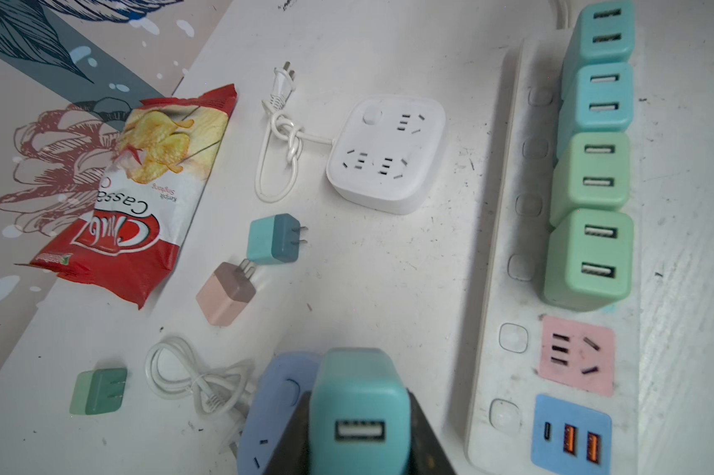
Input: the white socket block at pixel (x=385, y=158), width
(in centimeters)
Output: 9.8 cm.
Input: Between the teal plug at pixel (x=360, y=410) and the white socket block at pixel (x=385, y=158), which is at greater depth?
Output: The white socket block.
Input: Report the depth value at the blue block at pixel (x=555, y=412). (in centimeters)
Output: 15.5 cm.
